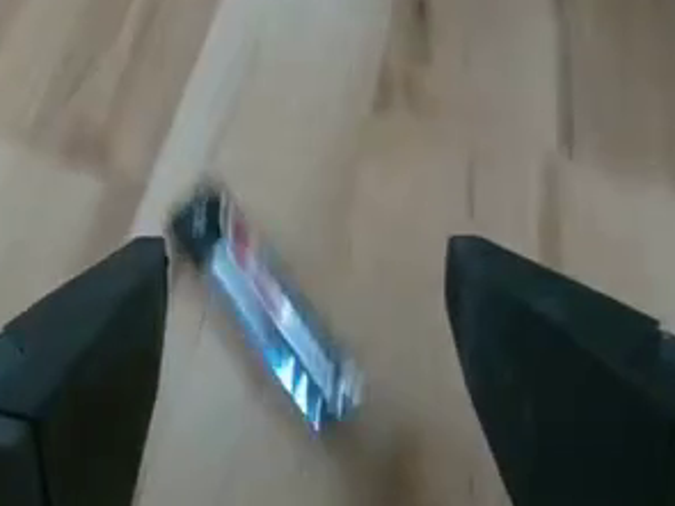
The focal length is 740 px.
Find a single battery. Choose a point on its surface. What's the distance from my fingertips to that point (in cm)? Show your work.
Where the fingertips would meet: at (318, 273), depth ≈ 11.0 cm
Single battery: at (268, 314), depth ≈ 14.8 cm
Forward = object depth - fingertip depth = 14.8 - 11.0 = 3.8 cm
Right of the fingertips ≈ -0.6 cm
Down from the fingertips ≈ 1.5 cm
Straight-line distance = sqrt(forward^2 + right^2 + down^2) = sqrt(3.8^2 + (-0.6)^2 + 1.5^2) = 4.1 cm
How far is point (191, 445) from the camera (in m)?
0.133
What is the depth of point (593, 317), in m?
0.078
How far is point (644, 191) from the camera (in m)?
0.180
